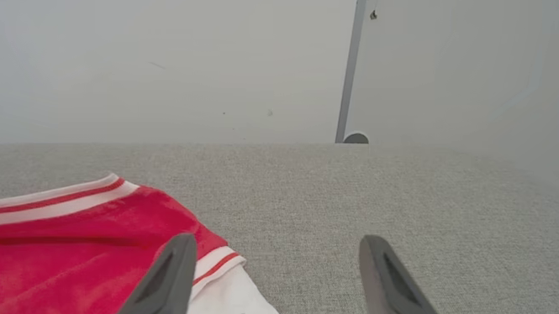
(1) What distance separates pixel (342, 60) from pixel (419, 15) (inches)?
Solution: Around 5 in, point to point.
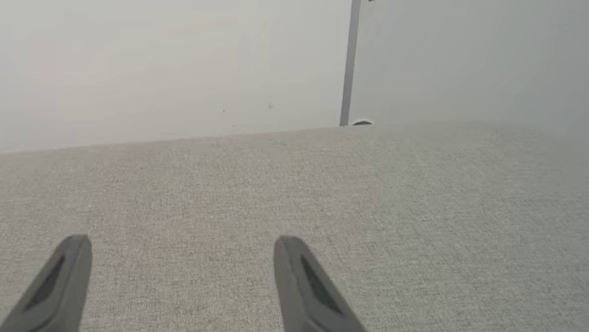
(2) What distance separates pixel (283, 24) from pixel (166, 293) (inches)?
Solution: Around 17 in, point to point.
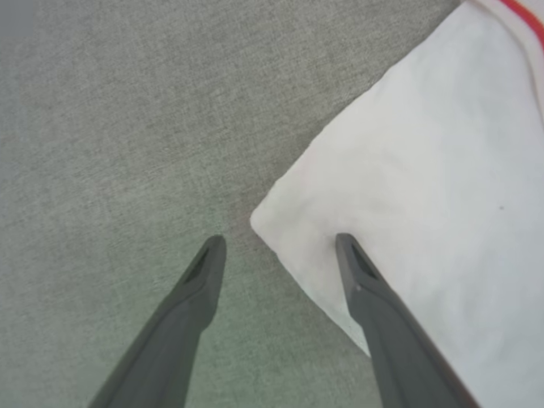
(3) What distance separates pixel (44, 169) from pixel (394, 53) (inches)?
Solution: Around 7 in, point to point.
